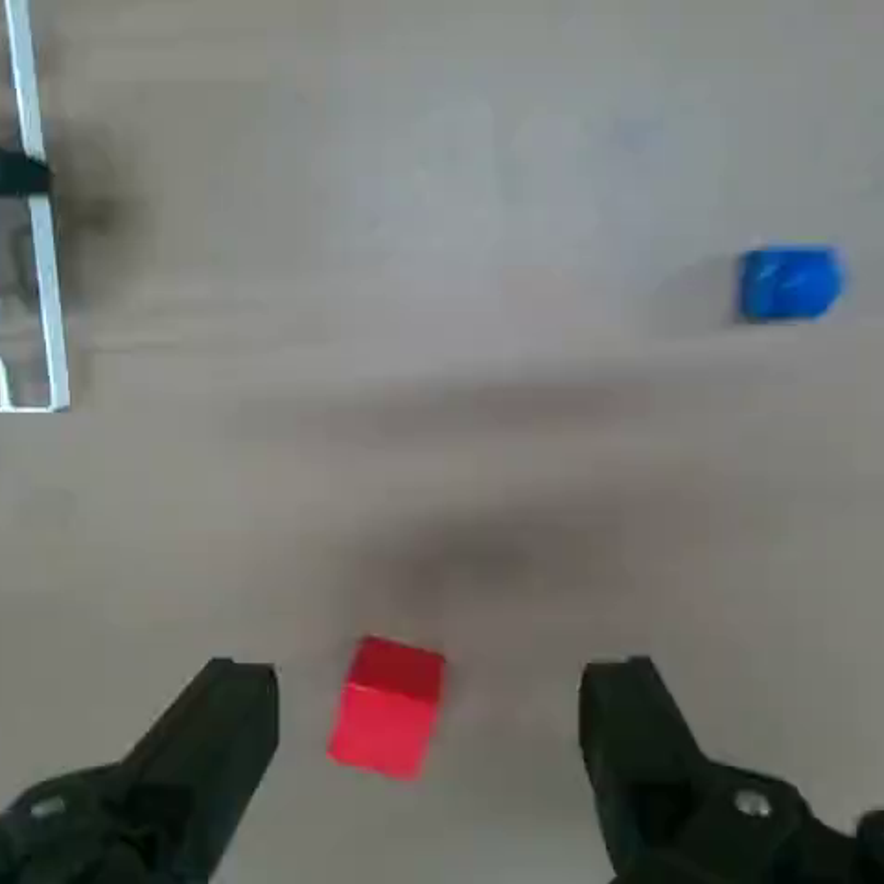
Find a red cube and give the pixel. [385, 704]
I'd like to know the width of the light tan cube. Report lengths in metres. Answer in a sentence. I can't answer that: there isn't a light tan cube in the photo.
